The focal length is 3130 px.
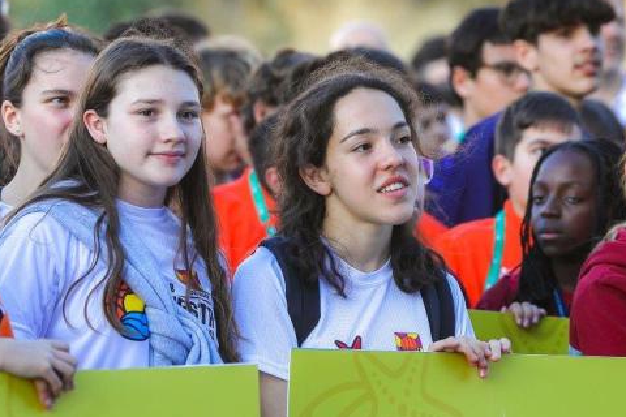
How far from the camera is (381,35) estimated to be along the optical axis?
75.5 feet

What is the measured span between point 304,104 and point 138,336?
1.43 m

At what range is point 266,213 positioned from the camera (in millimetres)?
13409

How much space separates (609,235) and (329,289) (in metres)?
1.79

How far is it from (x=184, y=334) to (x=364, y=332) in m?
0.65

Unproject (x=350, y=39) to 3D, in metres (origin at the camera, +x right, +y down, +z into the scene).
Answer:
(0.25, -1.13, 21.06)

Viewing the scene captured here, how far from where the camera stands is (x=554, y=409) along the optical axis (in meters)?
8.57

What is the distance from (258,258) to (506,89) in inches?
343

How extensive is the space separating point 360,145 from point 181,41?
1.19 m

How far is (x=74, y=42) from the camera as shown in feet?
35.6

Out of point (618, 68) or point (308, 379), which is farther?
point (618, 68)

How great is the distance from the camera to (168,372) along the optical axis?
757 cm

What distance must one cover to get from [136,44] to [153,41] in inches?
5.8

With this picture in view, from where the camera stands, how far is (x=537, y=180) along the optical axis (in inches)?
470

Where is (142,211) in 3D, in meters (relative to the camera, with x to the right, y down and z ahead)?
(-0.49, 0.01, 9.09)

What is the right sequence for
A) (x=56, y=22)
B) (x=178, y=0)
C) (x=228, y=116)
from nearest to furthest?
(x=56, y=22) → (x=228, y=116) → (x=178, y=0)

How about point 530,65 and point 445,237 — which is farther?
point 530,65

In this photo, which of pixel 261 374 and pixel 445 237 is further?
pixel 445 237

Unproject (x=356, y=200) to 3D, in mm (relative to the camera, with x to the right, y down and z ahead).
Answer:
(130, -25, 9322)

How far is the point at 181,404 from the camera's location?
24.8ft

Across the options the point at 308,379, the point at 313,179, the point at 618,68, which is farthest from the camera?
the point at 618,68

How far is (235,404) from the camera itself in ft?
25.2

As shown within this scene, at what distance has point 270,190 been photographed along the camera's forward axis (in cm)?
1290
